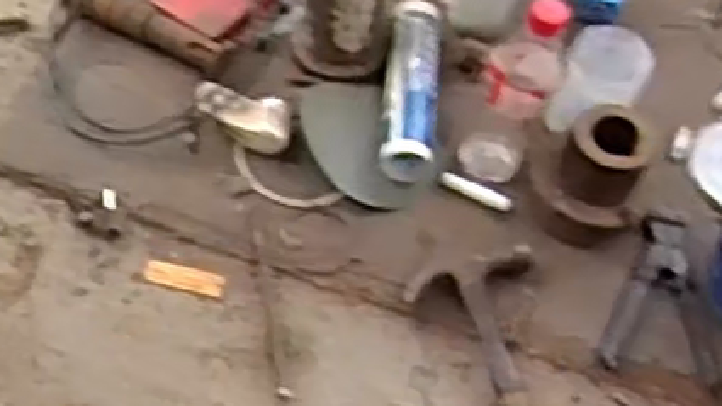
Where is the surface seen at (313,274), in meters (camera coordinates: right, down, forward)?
(-0.050, 0.074, 1.181)

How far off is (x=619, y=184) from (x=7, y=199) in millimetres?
641

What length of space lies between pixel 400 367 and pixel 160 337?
0.244 meters

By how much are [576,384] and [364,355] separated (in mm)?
215

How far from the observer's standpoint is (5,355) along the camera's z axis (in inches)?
42.07

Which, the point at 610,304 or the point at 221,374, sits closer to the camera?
the point at 221,374

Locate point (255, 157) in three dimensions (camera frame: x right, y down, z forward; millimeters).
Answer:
(-117, -51, 1261)

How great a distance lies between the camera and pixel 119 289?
3.762 ft

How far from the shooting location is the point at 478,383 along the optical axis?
1.134 meters

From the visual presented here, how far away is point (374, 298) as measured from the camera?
3.842ft

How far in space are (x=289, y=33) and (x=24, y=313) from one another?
1.584 ft

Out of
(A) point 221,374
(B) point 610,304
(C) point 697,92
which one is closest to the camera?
(A) point 221,374

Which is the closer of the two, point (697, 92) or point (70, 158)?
point (70, 158)

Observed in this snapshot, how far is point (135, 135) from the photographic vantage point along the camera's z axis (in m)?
1.261

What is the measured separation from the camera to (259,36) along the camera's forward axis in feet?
4.448

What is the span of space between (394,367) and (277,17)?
0.471 metres

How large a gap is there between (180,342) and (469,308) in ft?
0.965

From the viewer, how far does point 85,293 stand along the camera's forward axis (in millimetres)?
1135

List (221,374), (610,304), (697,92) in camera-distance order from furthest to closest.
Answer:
(697,92), (610,304), (221,374)

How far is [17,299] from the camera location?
1.107m

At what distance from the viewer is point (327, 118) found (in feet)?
4.150

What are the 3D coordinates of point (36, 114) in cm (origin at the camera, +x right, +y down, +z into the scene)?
(-37.0, -10.3, 127.1)
